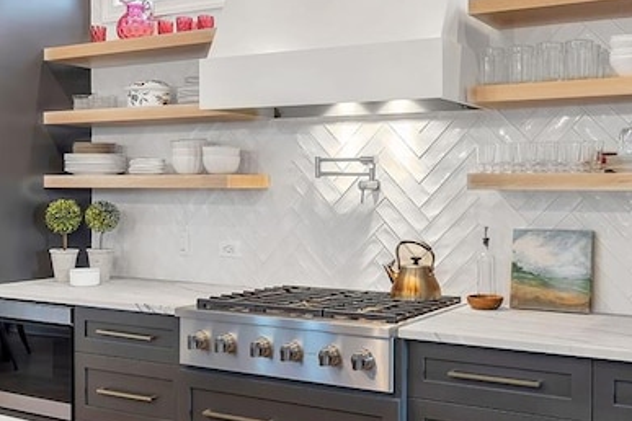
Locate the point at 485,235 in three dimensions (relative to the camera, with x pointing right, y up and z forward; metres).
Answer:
(0.68, -0.10, 3.22)

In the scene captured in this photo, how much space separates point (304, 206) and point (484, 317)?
1134 millimetres

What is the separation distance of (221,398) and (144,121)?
159 centimetres

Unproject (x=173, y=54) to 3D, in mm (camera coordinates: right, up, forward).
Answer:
(-670, 741, 3956)

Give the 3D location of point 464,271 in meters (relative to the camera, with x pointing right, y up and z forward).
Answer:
(0.61, -0.25, 3.29)

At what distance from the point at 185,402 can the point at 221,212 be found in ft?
3.57

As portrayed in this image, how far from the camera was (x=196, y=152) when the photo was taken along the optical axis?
378 centimetres

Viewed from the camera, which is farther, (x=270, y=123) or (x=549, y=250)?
(x=270, y=123)

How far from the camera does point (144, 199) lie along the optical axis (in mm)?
4246

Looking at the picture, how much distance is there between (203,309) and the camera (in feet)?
10.3

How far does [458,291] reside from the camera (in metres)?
3.30

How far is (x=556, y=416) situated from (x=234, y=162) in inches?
75.5

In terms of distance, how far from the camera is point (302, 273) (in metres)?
3.73

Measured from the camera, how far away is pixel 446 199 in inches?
131

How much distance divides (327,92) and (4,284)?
1.88 metres

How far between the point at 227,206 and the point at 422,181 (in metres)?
1.04

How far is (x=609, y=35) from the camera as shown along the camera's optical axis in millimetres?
2968

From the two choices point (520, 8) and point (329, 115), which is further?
point (329, 115)

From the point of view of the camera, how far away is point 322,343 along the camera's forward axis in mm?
2788

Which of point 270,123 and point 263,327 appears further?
point 270,123

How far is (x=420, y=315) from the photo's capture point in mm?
2861
